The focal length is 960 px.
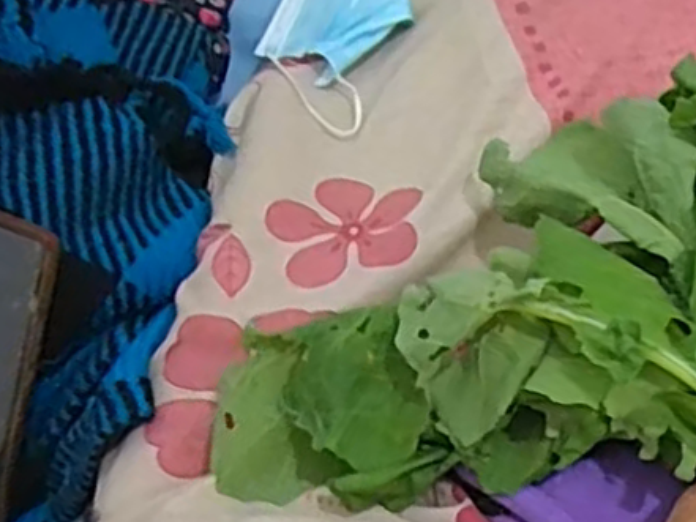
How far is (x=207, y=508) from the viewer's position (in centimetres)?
39.8

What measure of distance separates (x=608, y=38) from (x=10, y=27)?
1.020ft

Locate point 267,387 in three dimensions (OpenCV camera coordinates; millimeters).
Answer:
(-32, 53, 407)

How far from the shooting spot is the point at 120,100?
54.4 centimetres

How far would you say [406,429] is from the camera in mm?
379

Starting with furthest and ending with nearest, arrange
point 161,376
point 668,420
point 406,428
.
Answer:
point 161,376 → point 406,428 → point 668,420

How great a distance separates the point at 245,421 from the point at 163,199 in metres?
0.159

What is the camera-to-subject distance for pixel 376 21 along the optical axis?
1.969 feet

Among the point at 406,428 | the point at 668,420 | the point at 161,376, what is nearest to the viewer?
the point at 668,420

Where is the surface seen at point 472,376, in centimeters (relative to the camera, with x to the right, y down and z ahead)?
(5.1, 4.7, 38.3)

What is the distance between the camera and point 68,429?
502 mm

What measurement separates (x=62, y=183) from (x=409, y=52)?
0.688 ft

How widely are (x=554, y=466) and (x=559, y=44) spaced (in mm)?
278

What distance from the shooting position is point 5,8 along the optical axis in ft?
1.712

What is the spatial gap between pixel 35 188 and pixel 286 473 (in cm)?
19.0

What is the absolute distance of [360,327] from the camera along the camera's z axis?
0.385 meters

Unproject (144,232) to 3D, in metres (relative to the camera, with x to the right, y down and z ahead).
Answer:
(-0.098, -0.012, 0.513)

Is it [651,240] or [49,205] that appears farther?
[49,205]

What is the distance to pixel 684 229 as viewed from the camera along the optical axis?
1.242 feet

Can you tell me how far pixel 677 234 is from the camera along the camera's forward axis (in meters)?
0.381

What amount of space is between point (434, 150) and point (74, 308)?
0.643ft

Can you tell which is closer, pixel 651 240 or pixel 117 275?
pixel 651 240

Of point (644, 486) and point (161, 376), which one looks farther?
point (161, 376)
